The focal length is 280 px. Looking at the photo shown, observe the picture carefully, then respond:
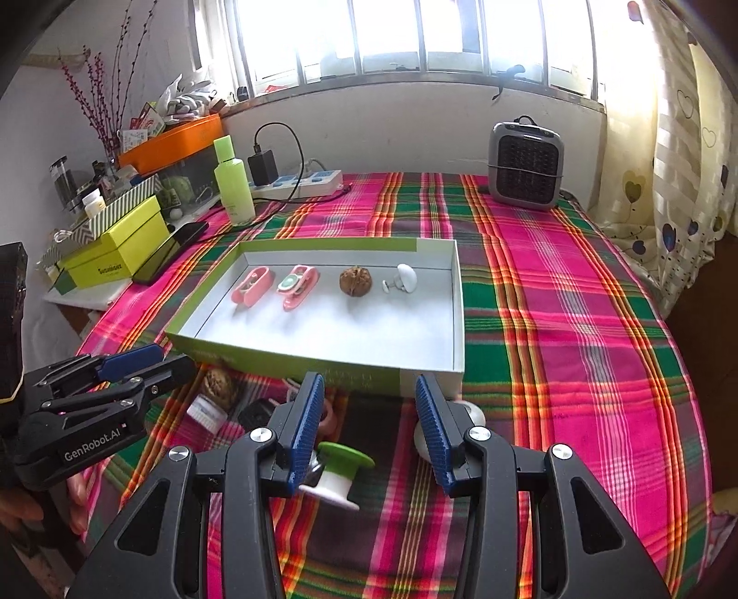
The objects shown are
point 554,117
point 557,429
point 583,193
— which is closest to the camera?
point 557,429

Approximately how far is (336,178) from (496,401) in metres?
0.457

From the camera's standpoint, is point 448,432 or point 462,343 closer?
point 448,432

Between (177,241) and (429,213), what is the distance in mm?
413

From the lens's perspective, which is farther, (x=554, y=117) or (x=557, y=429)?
(x=554, y=117)

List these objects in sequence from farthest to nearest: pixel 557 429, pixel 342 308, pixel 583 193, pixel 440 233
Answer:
pixel 583 193
pixel 440 233
pixel 342 308
pixel 557 429

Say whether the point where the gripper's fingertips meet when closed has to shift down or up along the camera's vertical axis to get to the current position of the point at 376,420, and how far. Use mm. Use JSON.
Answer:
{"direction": "down", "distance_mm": 36}

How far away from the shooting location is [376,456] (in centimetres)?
15.7

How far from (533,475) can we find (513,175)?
0.414 m

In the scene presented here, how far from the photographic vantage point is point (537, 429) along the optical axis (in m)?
0.150

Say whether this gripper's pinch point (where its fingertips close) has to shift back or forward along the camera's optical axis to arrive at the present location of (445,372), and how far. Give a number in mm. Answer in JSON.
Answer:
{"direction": "forward", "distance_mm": 27}

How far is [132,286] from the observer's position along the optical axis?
1.146ft

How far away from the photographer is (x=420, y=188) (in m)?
0.455

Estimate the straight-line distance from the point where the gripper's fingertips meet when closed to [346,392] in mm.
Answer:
67

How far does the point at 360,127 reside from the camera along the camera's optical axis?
0.549 metres

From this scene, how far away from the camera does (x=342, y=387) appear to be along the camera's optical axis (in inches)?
7.39

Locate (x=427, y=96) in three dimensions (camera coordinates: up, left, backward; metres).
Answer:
(0.454, -0.130, -0.469)

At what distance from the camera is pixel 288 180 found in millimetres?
495

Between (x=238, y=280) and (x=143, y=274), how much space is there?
0.218 m

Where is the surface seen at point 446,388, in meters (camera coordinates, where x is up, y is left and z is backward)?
(-0.048, -0.049, -0.165)

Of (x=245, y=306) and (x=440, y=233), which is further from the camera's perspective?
(x=440, y=233)

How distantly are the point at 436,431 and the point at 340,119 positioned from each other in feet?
2.175

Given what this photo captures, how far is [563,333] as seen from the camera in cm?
19.9

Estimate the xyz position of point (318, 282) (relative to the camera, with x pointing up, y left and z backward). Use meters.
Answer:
(0.027, 0.049, -0.283)

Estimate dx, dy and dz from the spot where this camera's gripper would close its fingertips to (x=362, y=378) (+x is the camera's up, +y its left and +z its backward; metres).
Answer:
(-0.006, 0.004, -0.045)

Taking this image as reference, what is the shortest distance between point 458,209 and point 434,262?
0.538ft

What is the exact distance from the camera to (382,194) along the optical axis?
17.65 inches
